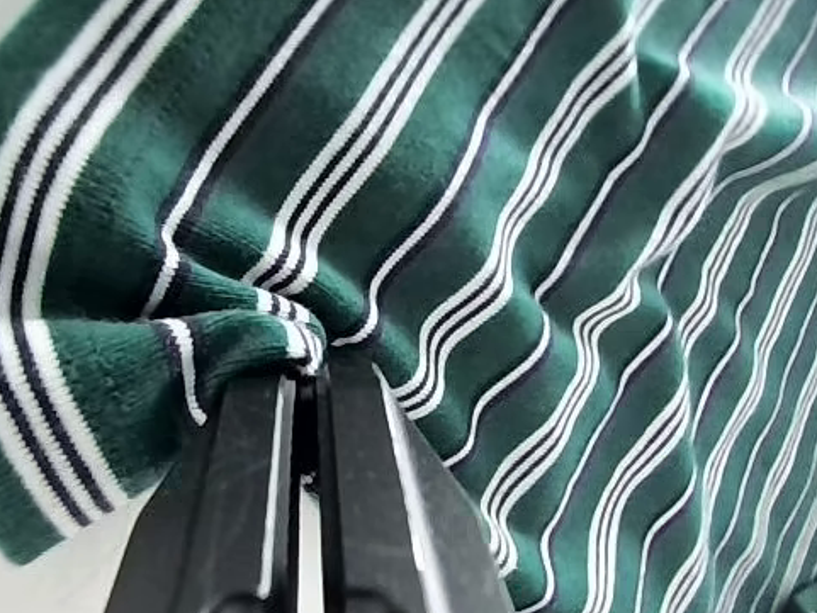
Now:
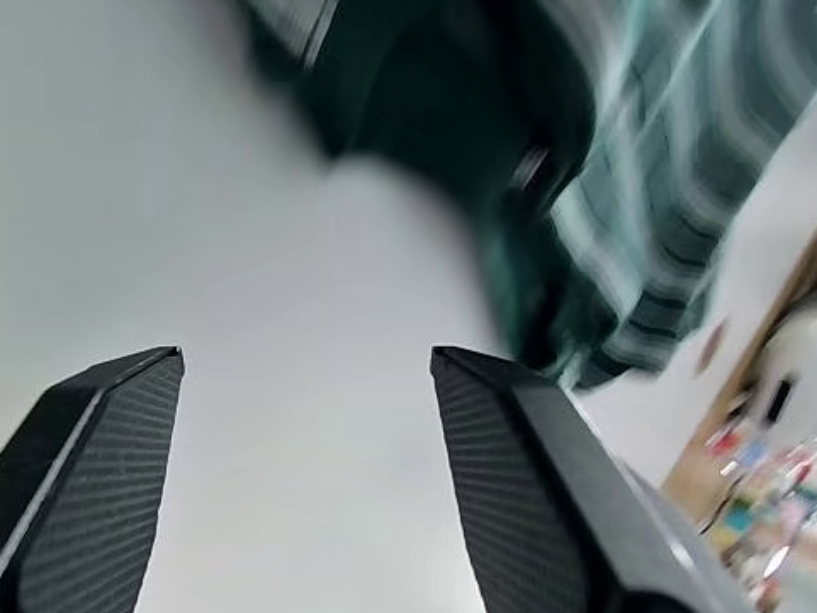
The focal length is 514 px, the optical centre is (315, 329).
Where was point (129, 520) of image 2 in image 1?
on the gripper
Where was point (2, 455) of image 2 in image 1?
on the gripper
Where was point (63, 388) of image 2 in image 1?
on the gripper
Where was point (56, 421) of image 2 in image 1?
on the gripper
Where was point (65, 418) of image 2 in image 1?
on the gripper
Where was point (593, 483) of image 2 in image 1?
on the gripper
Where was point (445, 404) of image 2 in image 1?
on the gripper
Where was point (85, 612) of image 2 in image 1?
on the gripper
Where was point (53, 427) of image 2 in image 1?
on the gripper
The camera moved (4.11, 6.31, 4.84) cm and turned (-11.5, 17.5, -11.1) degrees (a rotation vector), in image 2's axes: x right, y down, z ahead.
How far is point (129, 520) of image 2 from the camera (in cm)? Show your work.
Same point in image 1: it moves with the camera, so can't triangulate
Estimated depth ≈ 7.8 cm
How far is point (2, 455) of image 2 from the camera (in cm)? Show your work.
Same point in image 1: it moves with the camera, so can't triangulate
Estimated depth ≈ 6.1 cm
